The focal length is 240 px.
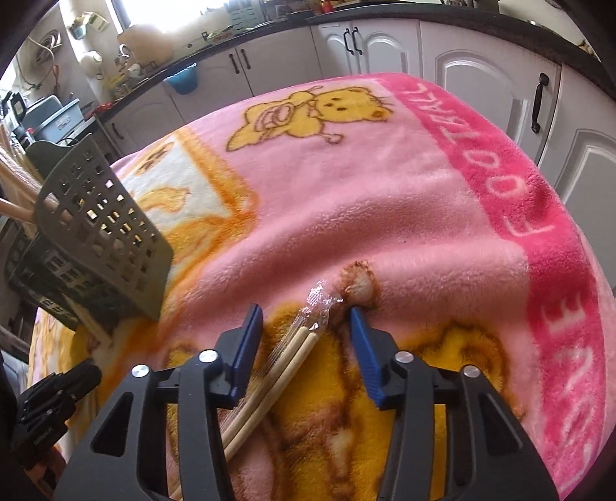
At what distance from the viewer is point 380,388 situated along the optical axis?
0.067 metres

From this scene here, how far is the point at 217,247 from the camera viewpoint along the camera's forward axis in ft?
0.543

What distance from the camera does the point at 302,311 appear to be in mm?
118

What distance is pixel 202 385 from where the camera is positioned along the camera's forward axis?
0.061 meters

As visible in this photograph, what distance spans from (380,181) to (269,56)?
1.251 metres

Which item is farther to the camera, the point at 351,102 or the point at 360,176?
the point at 351,102

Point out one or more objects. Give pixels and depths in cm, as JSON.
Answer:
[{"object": "caddy", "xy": [104, 231], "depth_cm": 10.5}]

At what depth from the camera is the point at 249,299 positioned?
0.134 meters

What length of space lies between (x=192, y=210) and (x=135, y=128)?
51.10 inches

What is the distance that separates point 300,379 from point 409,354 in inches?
2.14

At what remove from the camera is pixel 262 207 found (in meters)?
0.178

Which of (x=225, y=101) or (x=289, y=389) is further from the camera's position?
(x=225, y=101)

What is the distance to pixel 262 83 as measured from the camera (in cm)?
102.3

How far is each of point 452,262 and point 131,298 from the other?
0.620 feet

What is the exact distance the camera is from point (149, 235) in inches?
6.02

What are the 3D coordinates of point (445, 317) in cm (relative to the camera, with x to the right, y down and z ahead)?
(6.8, 3.1, 9.9)

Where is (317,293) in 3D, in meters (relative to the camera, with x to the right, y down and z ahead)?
(0.006, 0.021, 0.124)

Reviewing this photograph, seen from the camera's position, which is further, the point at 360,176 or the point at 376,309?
the point at 360,176
